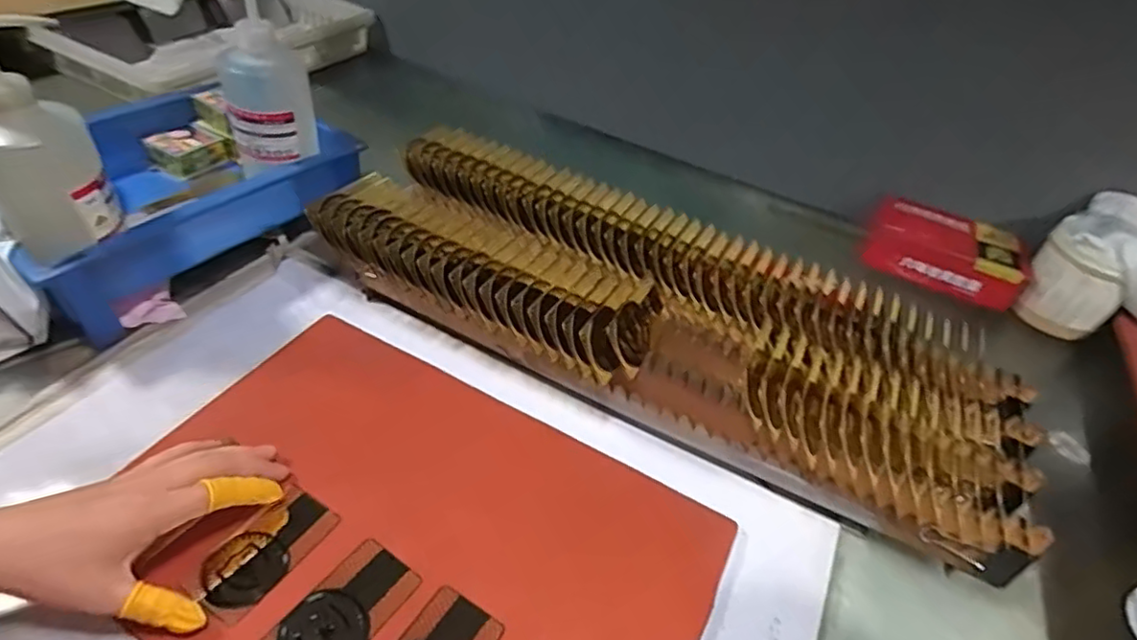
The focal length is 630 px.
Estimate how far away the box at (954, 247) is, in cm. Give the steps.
Endpoints: (867, 230), (1028, 279)
Physical span ≈ 20.7 cm
Span in the image = sqrt((1028 - 867)^2 + (279 - 230)^2) = 168 px
Depth = focal length * physical span / span in the image = 630 * 20.7 / 168 = 77.6 cm
